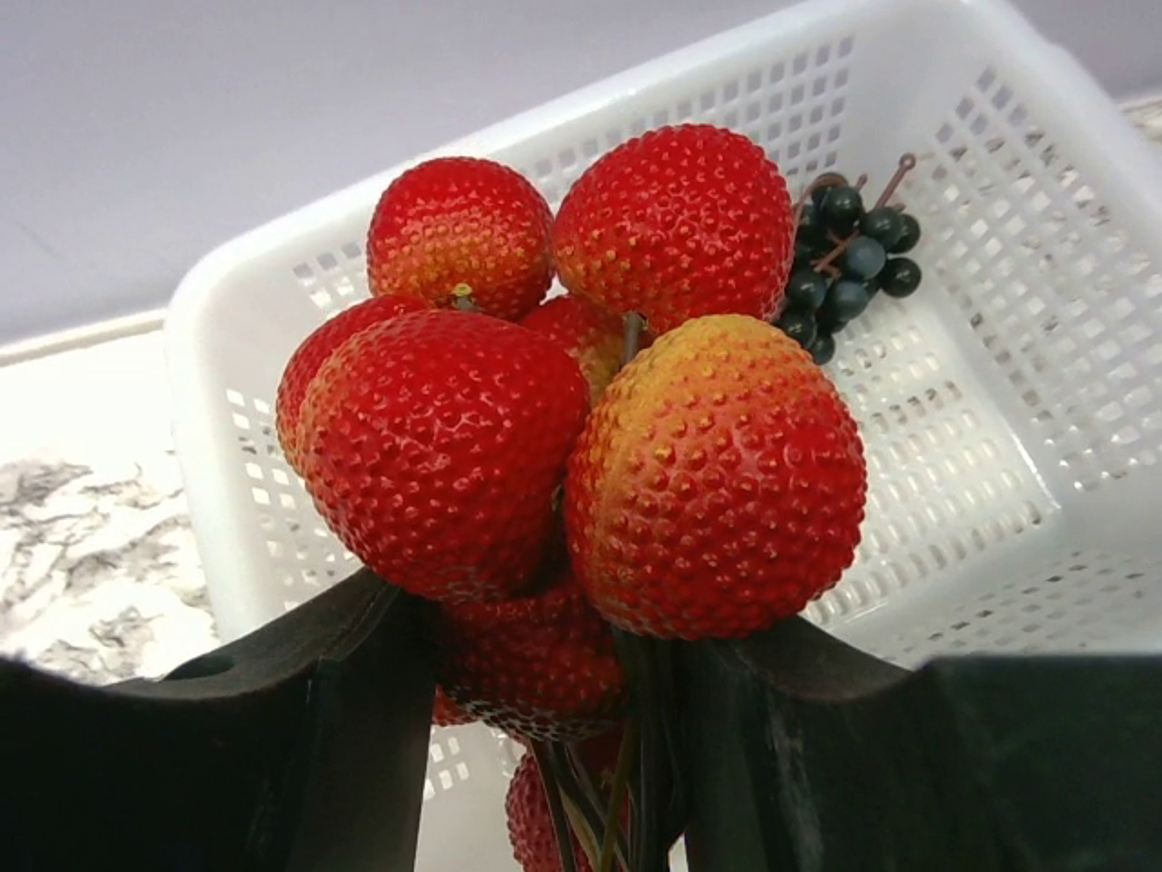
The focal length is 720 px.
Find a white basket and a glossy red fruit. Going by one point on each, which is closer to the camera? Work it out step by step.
White basket: pixel (1003, 391), depth: about 32.4 cm
Glossy red fruit: pixel (442, 422), depth: about 8.4 cm
Depths: 8.4 < 32.4
Closer: glossy red fruit
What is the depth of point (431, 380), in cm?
8.6
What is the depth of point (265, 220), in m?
0.351
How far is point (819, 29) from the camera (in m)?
0.285
